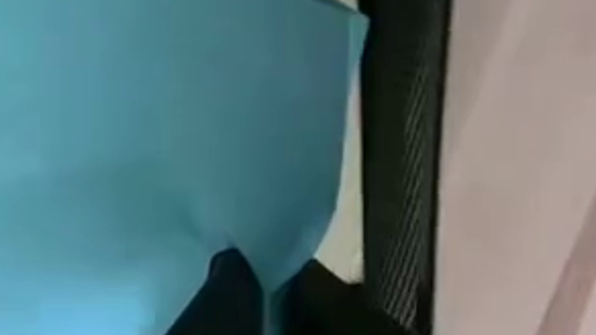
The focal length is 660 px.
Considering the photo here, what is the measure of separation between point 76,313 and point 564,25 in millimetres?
145

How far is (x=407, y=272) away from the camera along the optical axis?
0.593 ft

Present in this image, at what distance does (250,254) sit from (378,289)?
0.078m

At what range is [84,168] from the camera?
0.122 metres

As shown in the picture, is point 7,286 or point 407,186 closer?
point 7,286

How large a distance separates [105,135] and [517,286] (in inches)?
5.00

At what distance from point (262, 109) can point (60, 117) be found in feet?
0.126

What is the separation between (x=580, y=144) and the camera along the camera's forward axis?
191 millimetres

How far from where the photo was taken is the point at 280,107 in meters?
0.116

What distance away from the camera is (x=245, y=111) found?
0.381ft

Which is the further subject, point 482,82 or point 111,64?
point 482,82

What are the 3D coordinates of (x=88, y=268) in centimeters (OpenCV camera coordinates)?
(-4.2, 2.0, 12.6)

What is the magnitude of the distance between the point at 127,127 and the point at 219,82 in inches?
0.76

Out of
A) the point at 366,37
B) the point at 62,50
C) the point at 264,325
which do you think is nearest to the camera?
the point at 264,325

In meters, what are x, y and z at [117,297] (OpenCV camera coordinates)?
(-0.036, 0.026, 0.127)

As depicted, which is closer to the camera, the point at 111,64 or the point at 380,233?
the point at 111,64

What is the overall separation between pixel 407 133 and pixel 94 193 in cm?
8.6

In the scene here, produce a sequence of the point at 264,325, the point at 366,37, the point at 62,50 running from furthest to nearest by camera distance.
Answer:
the point at 366,37, the point at 62,50, the point at 264,325

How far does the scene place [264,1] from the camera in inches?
4.56

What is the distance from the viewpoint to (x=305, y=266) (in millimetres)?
102

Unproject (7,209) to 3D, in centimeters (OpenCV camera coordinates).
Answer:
(-5.7, 0.8, 12.4)

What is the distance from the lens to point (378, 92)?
17.2 centimetres

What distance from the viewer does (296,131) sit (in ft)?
0.380
